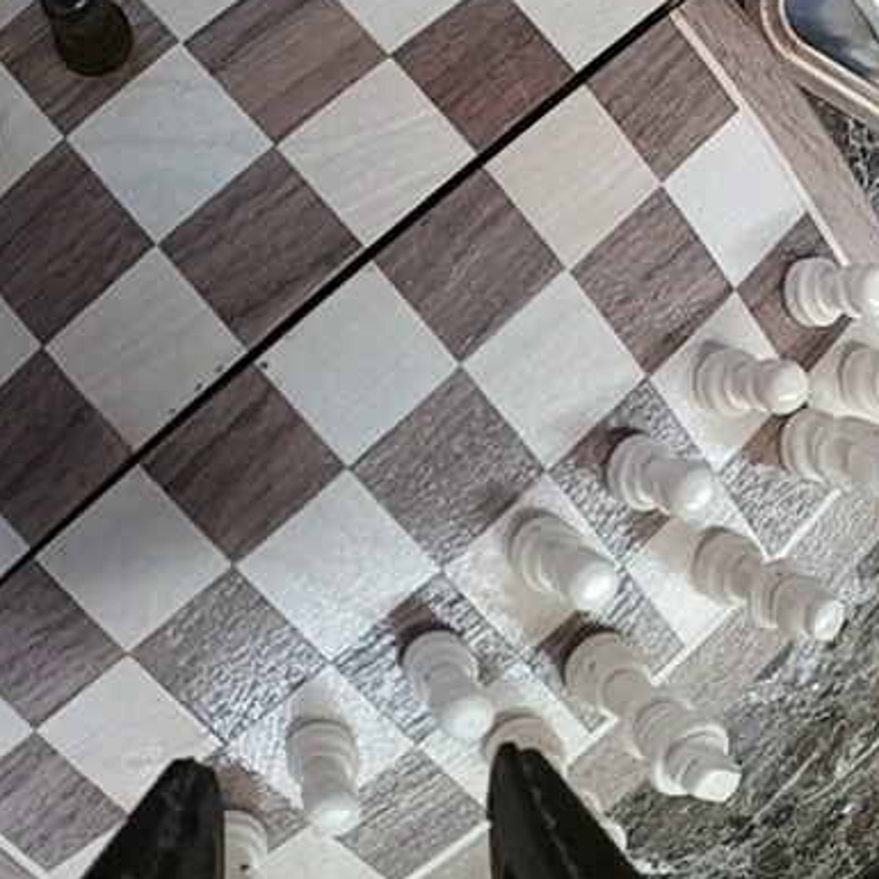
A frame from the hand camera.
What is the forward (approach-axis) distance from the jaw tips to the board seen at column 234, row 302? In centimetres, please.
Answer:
Looks like 8.2 cm.
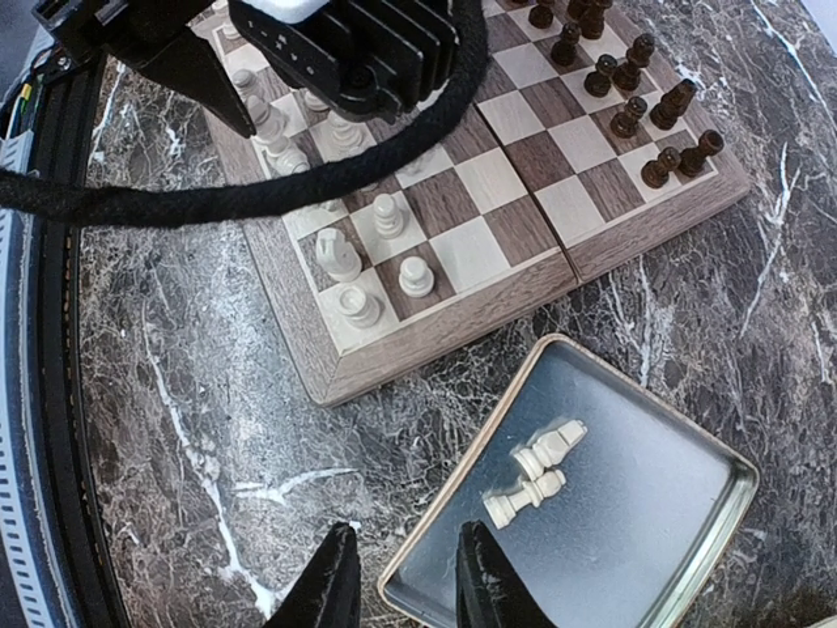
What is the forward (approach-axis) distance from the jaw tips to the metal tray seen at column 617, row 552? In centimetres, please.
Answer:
Looks like 7.0 cm.
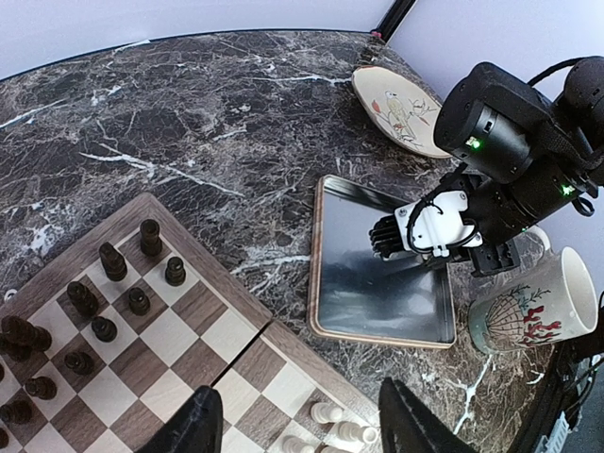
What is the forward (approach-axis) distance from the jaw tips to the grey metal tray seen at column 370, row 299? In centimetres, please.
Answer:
Looks like 18.6 cm.
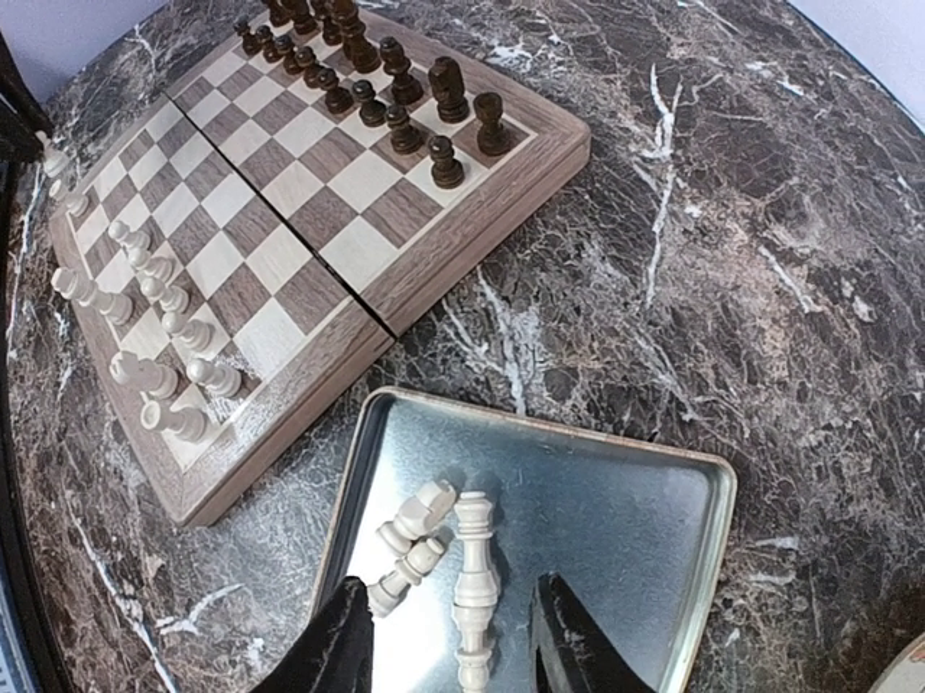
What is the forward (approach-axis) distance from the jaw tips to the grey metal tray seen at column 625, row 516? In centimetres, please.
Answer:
Looks like 8.4 cm.
